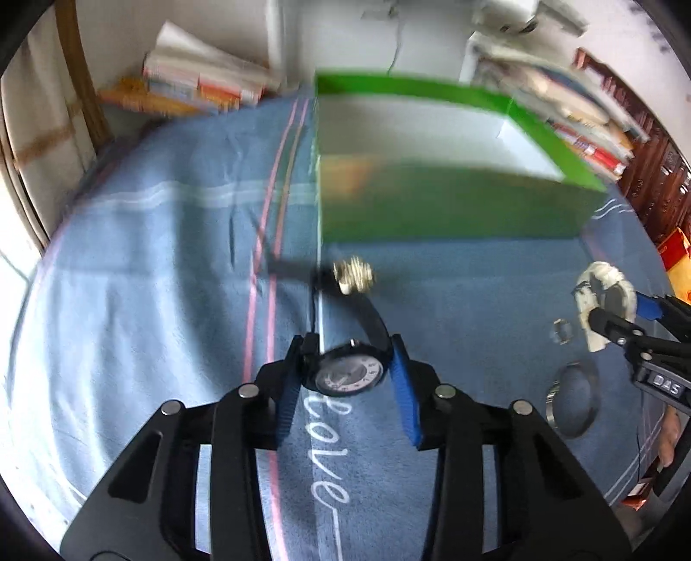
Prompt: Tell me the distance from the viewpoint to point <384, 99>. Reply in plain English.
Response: Point <384, 99> appears at a camera distance of 26.8 cm.

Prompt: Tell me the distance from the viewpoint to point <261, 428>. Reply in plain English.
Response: Point <261, 428> appears at a camera distance of 6.5 cm.

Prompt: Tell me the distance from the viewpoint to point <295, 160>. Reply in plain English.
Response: Point <295, 160> appears at a camera distance of 24.6 cm.

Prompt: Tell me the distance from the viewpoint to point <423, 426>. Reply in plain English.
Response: Point <423, 426> appears at a camera distance of 6.6 cm.

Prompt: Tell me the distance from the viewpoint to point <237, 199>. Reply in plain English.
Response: Point <237, 199> appears at a camera distance of 21.6 cm.

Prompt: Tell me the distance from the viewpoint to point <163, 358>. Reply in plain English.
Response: Point <163, 358> appears at a camera distance of 13.9 cm.

